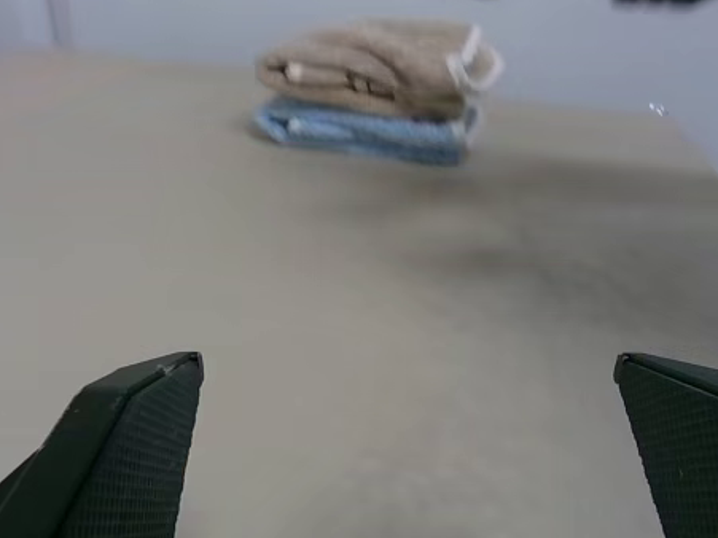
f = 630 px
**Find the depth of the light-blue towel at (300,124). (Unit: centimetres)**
It's roughly 48.5 centimetres from the lens.

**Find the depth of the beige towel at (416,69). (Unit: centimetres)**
It's roughly 43.4 centimetres from the lens.

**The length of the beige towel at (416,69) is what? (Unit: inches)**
close to 7.0 inches

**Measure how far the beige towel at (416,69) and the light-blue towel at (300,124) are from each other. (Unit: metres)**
I get 0.101 metres.

